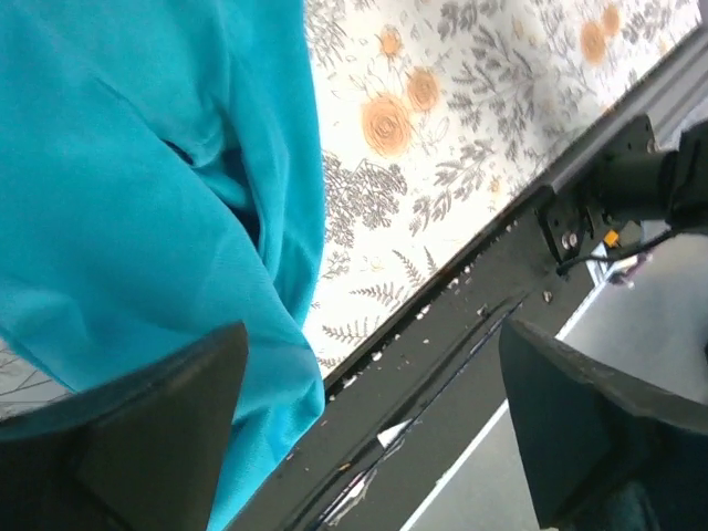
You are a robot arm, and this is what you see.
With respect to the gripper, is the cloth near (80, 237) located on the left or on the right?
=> left
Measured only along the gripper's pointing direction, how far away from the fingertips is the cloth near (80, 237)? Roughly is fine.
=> 2 inches
